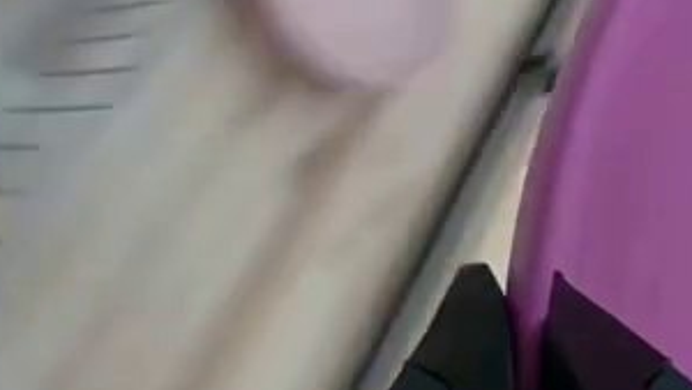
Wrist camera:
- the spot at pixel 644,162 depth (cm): 11.6
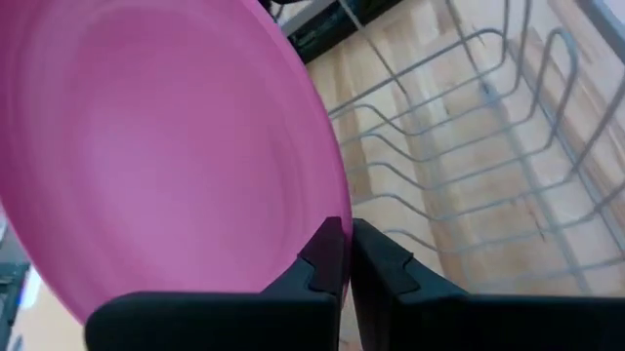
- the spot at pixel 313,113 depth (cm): 9.5
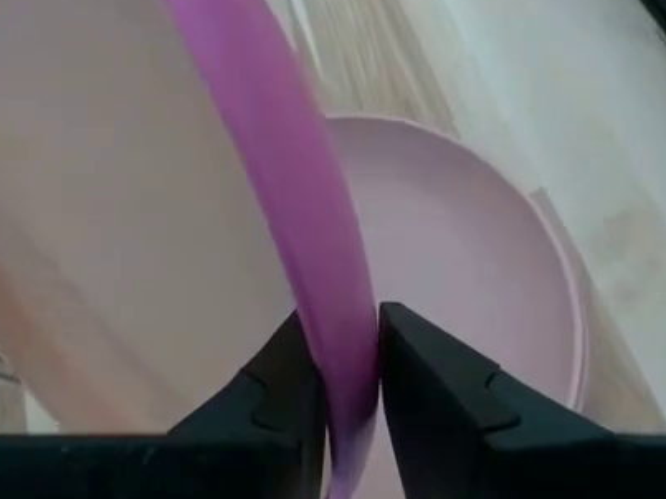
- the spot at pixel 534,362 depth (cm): 25.1
